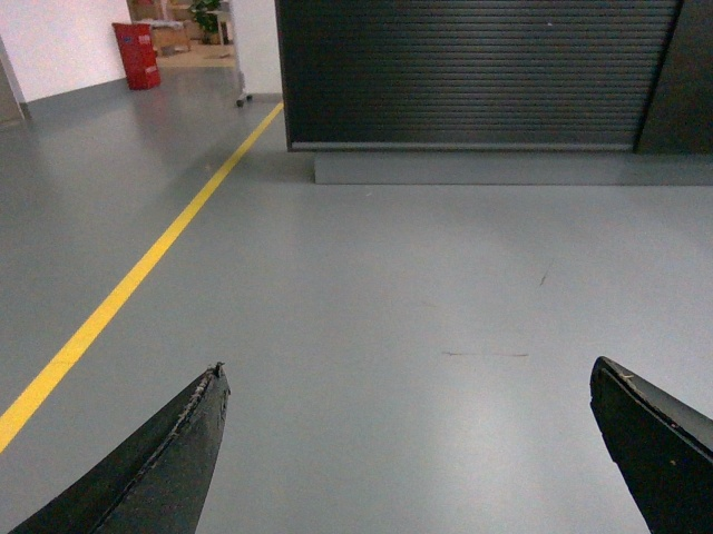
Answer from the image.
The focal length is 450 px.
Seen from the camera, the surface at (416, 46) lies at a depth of 1.5 m.
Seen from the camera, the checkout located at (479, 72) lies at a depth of 1.6 m.
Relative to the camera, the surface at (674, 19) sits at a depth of 1.5 m.
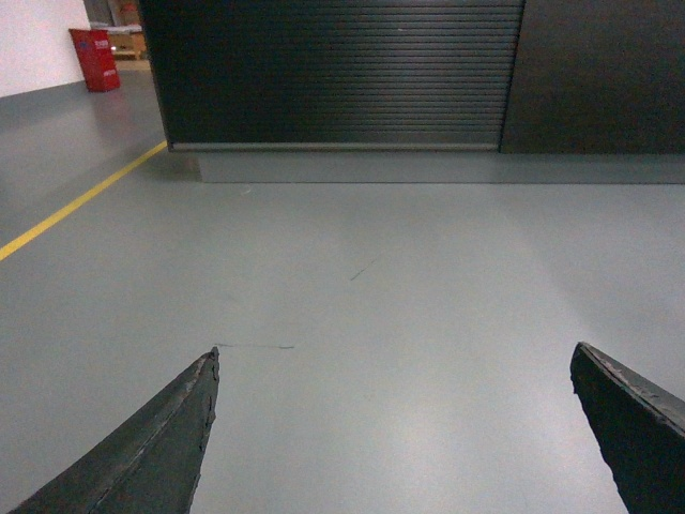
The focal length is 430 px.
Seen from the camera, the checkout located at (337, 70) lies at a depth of 1.6 m.
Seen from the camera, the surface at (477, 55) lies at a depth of 1.5 m.
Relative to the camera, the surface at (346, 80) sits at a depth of 1.6 m.
